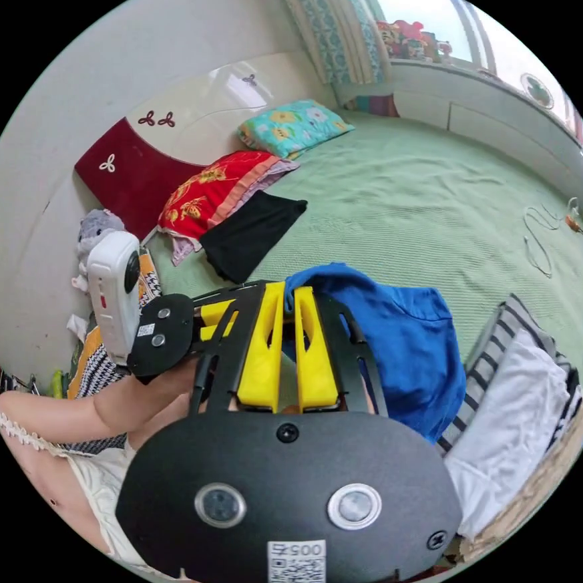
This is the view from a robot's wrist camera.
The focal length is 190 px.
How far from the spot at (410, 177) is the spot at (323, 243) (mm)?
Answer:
about 376 millimetres
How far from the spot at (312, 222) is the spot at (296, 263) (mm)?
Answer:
about 129 millimetres
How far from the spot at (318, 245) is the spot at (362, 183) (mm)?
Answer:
about 272 millimetres
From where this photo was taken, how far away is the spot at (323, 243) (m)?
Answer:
about 0.400 metres
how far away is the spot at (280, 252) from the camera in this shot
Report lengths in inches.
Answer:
about 16.8 inches
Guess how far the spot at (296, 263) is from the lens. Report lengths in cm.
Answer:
about 39.5 centimetres
